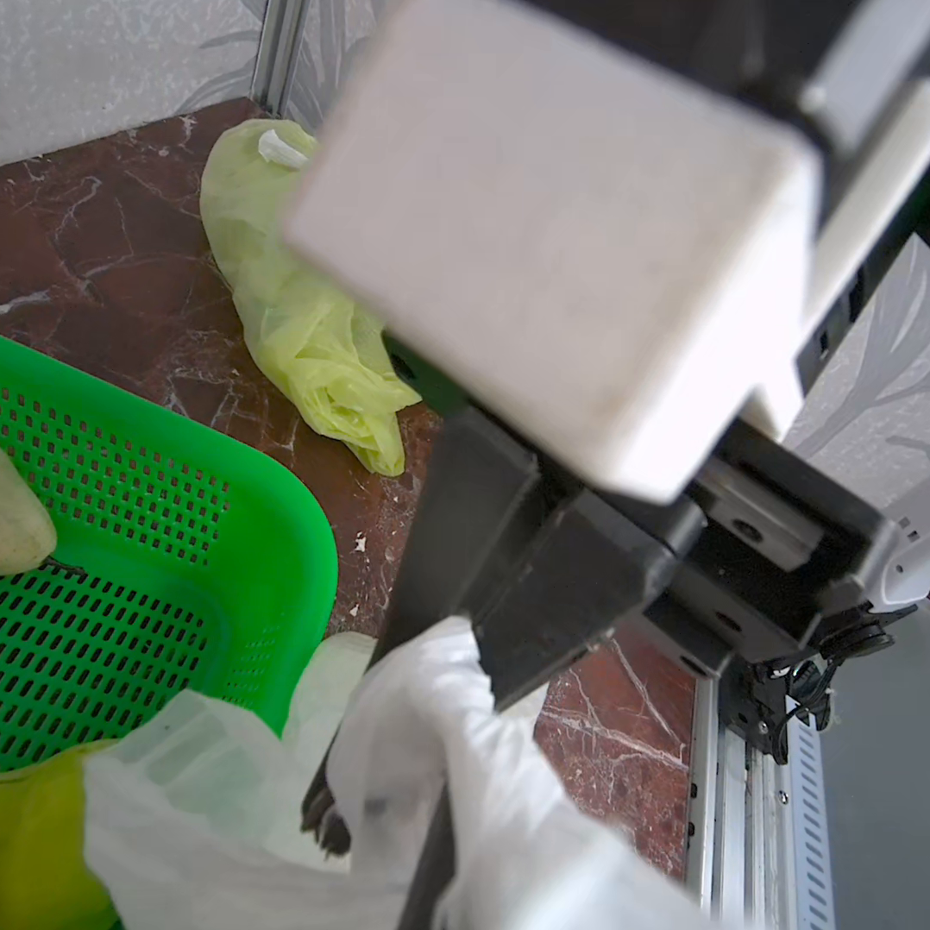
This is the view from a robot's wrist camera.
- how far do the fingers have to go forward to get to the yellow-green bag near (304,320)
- 350 millimeters along the approach axis.
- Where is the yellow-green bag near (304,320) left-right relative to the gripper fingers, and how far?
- Close to 135 millimeters to the left.
